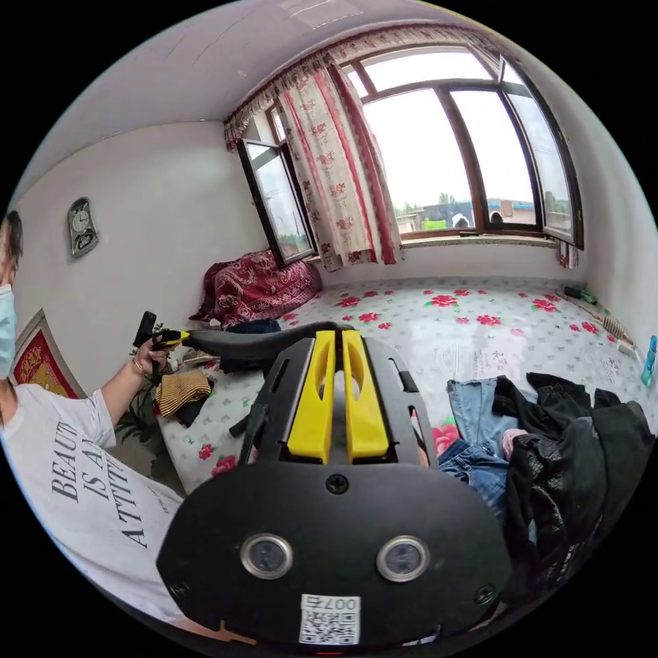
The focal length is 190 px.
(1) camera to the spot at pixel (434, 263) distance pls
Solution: Somewhere near 146.0 cm.
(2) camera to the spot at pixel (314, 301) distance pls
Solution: Somewhere near 185.3 cm.
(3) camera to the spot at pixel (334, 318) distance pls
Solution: Somewhere near 140.4 cm.
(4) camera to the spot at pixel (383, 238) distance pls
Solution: Somewhere near 146.7 cm.
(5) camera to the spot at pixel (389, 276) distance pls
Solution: Somewhere near 170.1 cm.
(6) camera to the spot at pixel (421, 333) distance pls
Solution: Somewhere near 97.2 cm.
